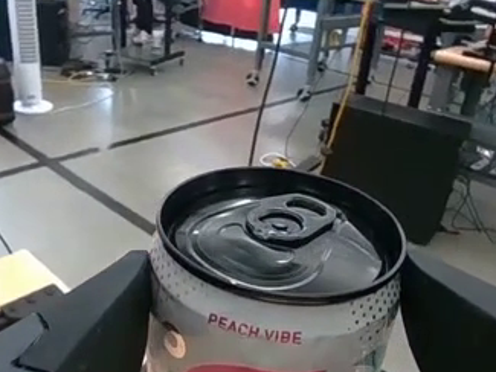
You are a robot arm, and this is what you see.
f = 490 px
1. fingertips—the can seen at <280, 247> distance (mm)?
6 mm
